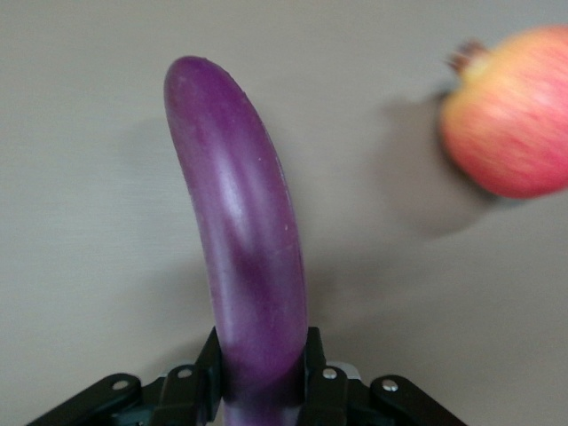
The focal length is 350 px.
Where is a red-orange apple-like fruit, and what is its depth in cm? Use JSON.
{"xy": [515, 115], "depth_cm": 15.0}
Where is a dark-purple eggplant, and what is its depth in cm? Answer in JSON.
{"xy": [240, 222], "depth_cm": 11.0}
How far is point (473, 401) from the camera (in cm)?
19.6
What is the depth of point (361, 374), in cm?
18.8
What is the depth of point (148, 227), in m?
0.18
